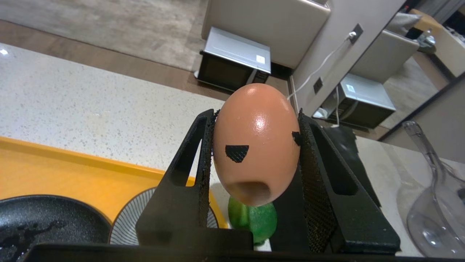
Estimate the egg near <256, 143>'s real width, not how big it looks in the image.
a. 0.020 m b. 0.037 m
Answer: b
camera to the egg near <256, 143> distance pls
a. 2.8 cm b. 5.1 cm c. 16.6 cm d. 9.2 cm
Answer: d
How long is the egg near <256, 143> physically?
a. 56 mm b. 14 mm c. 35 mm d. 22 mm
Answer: a
